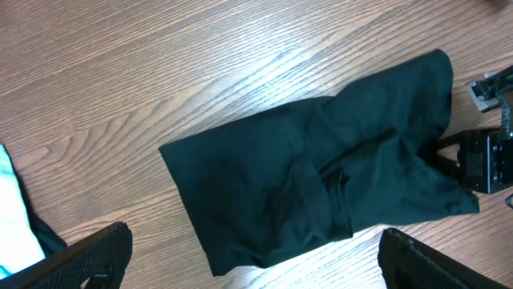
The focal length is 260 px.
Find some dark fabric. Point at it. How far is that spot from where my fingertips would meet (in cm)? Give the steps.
Where the fingertips would meet: at (255, 237), depth ~ 9.5 cm
Dark fabric: at (309, 172), depth ~ 37.2 cm
Forward = object depth - fingertip depth = 37.2 - 9.5 = 27.7 cm
Right of the fingertips ~ 7.4 cm
Down from the fingertips ~ 0.5 cm
Straight-line distance = sqrt(forward**2 + right**2 + down**2) = sqrt(27.7**2 + 7.4**2 + 0.5**2) = 28.7 cm
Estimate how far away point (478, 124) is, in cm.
38.1
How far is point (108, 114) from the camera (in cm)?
37.2
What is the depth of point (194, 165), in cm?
37.2
